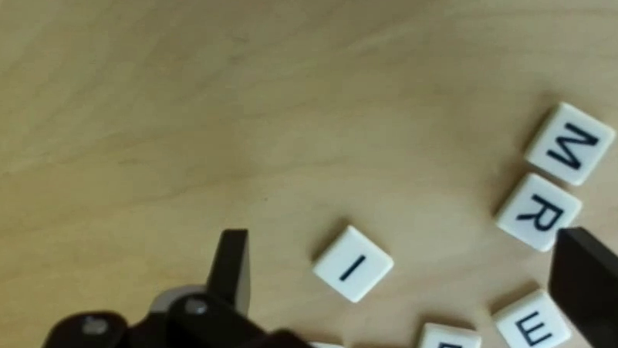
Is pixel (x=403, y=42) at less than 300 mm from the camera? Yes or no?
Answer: Yes
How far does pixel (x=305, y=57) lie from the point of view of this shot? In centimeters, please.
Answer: Pixel (x=305, y=57) sits about 16 cm away.
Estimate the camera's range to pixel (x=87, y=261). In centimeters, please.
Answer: I'd say 18 cm.
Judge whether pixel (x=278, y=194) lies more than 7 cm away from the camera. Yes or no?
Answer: Yes
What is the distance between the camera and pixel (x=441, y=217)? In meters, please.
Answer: 0.17 m.
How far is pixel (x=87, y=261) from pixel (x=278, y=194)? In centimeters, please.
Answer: Best guess: 6 cm.
